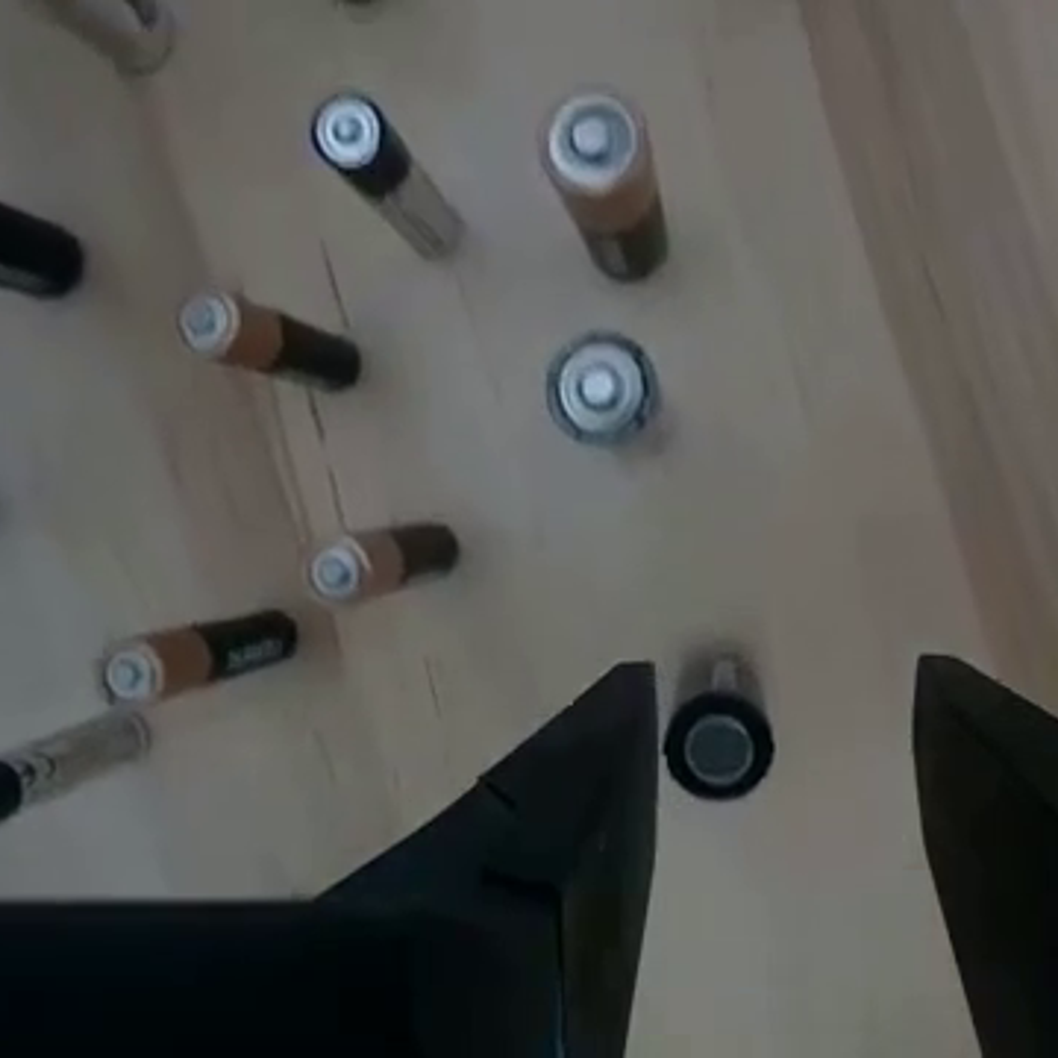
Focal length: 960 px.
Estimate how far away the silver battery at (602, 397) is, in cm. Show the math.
Physical size ≈ 1.4 cm
Edges: (602, 333), (602, 445)
Size in the image = 445 − 333 = 112 px
Distance = focal length × physical size / size in the image = 960 × 1.4 / 112 = 12.0 cm
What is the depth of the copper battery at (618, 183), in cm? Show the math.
Physical size ≈ 1.2 cm
Edges: (562, 198), (653, 175)
Size in the image = √((653 − 562)² + (198 − 175)²) = 94 px
Distance = focal length × physical size / size in the image = 960 × 1.2 / 94 = 12.3 cm
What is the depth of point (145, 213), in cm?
17.0
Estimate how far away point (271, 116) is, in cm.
16.8
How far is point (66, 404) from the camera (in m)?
0.171
